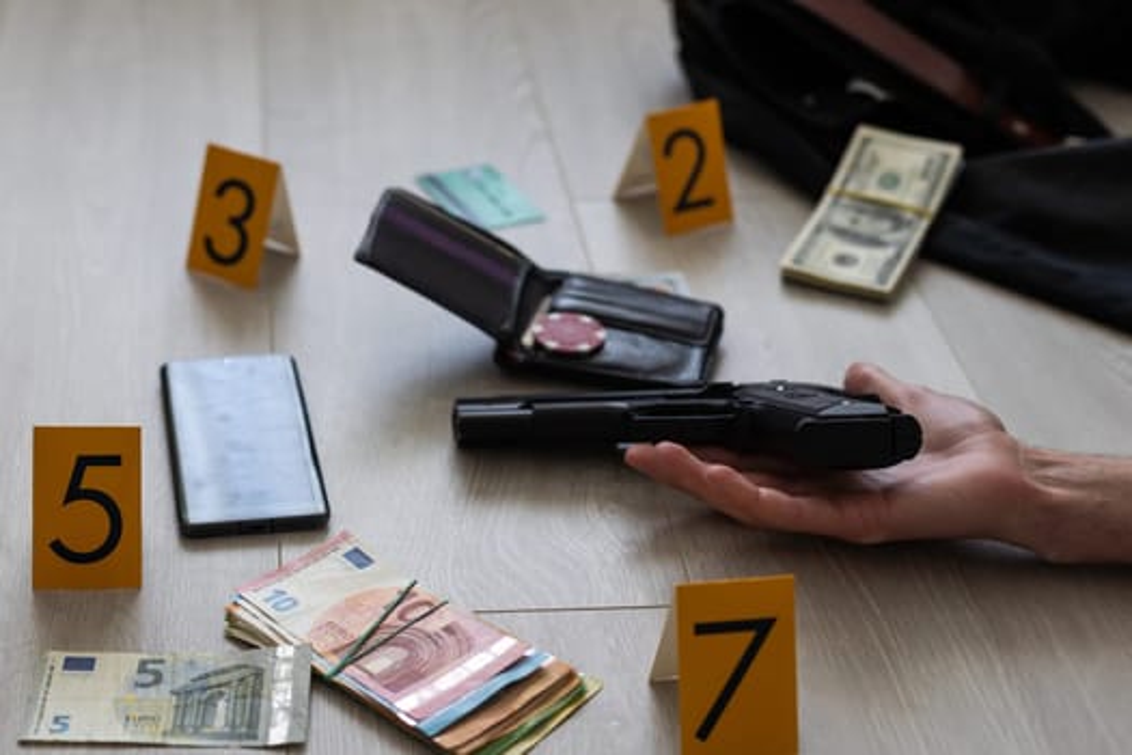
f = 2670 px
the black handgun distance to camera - 128 centimeters
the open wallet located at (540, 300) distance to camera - 142 centimeters
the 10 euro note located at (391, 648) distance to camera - 117 centimeters
